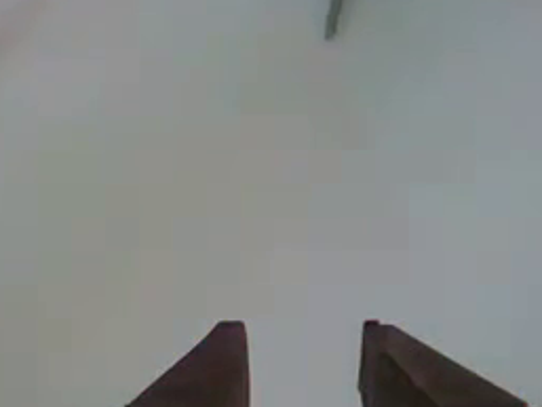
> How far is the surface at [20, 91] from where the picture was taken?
~10.5 inches.
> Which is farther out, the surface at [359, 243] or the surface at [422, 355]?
The surface at [359, 243].
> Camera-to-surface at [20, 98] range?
~10.4 inches.
